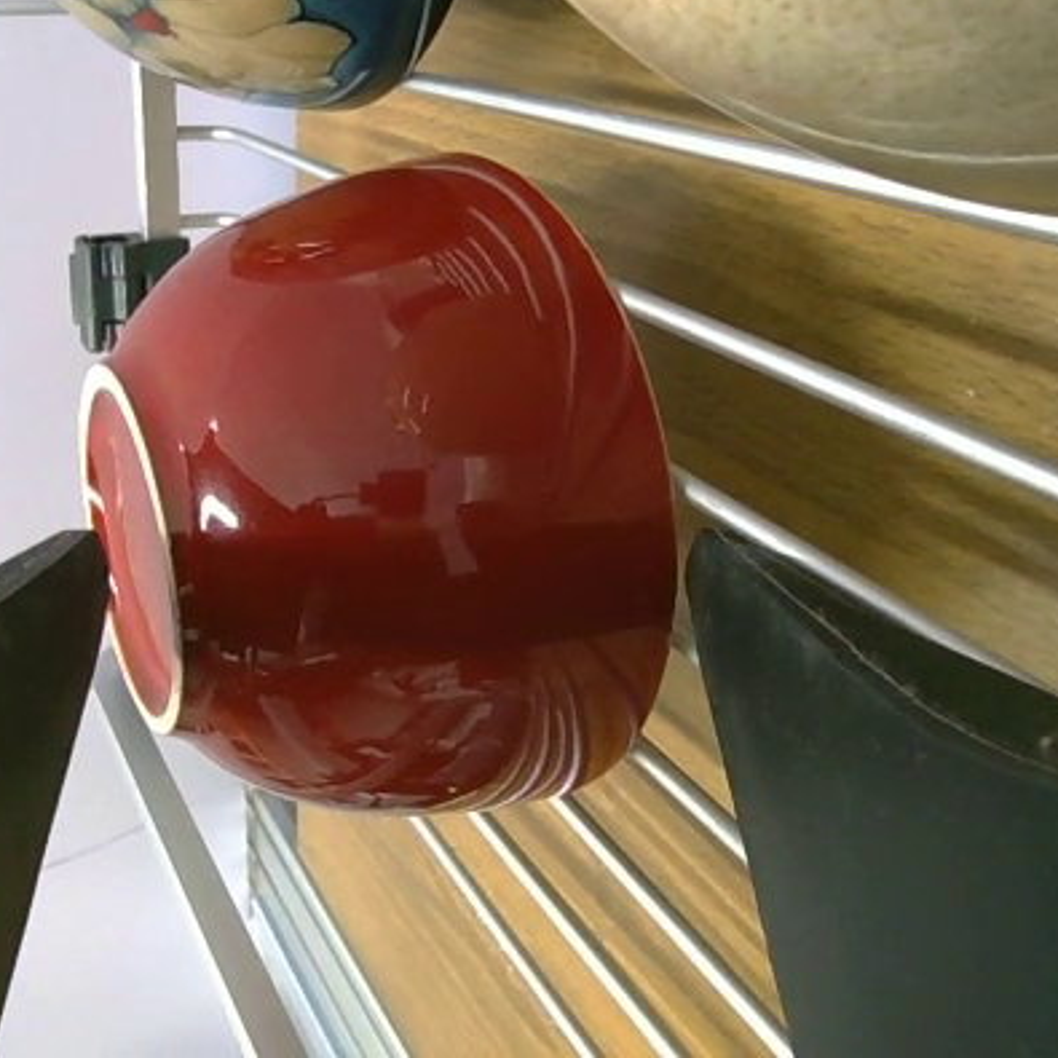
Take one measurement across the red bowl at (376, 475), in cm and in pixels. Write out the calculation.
Real size ~ 8.9 cm
Edges: (321, 188), (440, 806)
Apparent size = sqrt((440 - 321)**2 + (806 - 188)**2) = 629 px
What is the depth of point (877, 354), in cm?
16.7
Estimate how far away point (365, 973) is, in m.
0.433
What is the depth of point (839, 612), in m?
0.110
